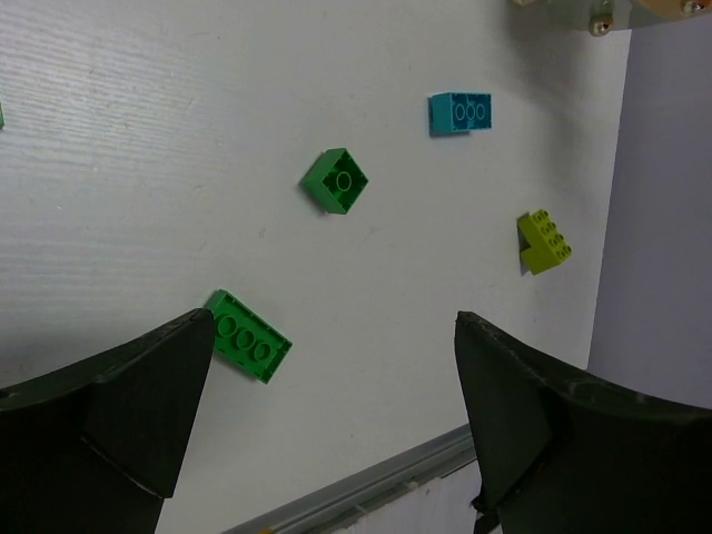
Please say which is closer to the gripper's fingertips: the cyan brick near x=462, y=111 or the green flat brick near x=247, y=335.
The green flat brick.
The lime brick near x=544, y=240 stays where it is. Does the dark green brick near x=336, y=181 need to be moved left or right to reach it?
Right.
How does the dark green brick near x=336, y=181 compare with the lime brick near x=544, y=240 in distance from the camera? Answer closer or farther.
Closer.
